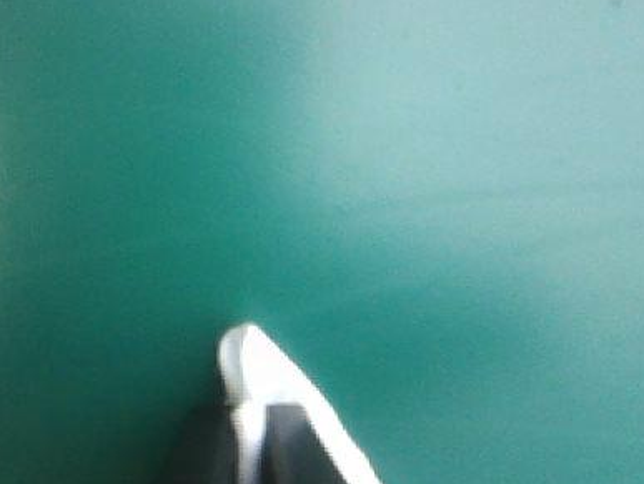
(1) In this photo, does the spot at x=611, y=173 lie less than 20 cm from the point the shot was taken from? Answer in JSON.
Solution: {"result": true}
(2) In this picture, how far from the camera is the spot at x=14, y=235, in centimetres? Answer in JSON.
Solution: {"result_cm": 11.0}
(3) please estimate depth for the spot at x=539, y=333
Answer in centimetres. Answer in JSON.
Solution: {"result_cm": 12.5}
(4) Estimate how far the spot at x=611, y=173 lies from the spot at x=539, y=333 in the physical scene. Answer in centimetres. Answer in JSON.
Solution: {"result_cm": 2.5}
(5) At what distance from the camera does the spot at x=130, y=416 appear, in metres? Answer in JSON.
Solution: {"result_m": 0.120}
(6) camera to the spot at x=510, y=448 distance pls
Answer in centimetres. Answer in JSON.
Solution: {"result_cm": 13.0}
